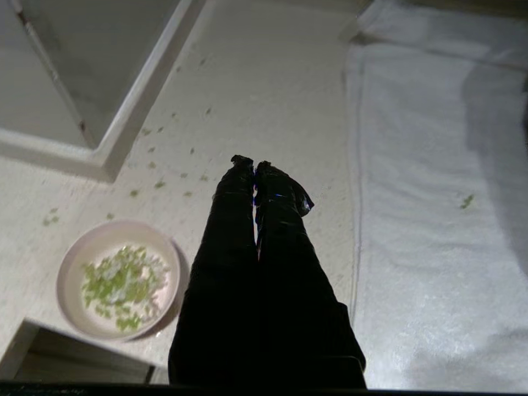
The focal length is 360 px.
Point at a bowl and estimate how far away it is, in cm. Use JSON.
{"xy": [117, 234], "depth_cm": 40.8}
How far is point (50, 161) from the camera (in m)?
0.438
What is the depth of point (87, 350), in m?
0.379
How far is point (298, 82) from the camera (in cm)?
51.1
